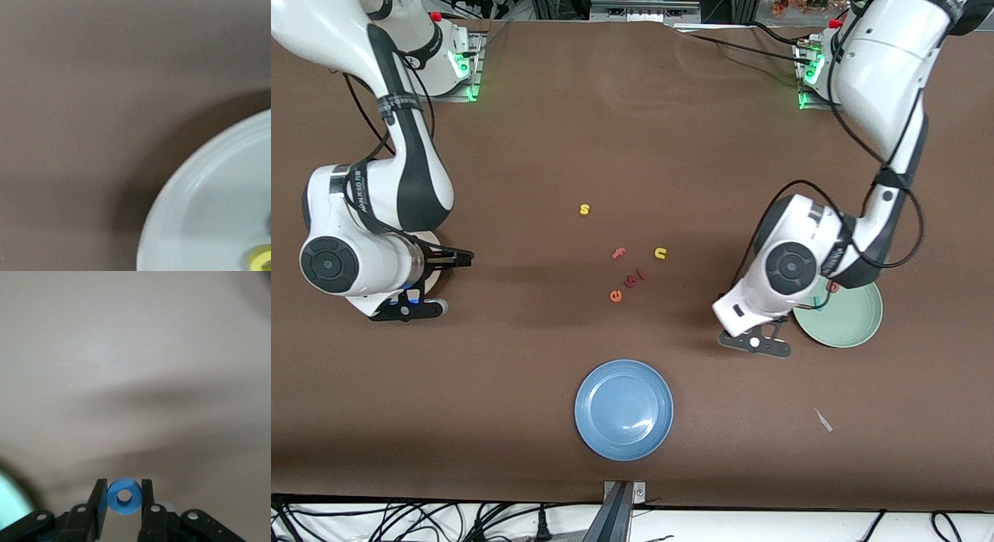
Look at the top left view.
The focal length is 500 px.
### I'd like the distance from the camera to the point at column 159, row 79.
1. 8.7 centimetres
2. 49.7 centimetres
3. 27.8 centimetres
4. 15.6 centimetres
3

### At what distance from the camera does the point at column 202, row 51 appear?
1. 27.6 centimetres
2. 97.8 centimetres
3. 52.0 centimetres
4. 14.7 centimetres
1

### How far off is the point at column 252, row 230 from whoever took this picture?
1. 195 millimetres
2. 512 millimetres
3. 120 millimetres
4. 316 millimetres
4

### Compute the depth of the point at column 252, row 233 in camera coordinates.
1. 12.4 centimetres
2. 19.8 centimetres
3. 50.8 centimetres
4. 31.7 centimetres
4

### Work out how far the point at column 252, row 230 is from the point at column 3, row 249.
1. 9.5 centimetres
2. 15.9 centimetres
2

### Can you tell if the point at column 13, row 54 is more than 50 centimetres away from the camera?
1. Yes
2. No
2

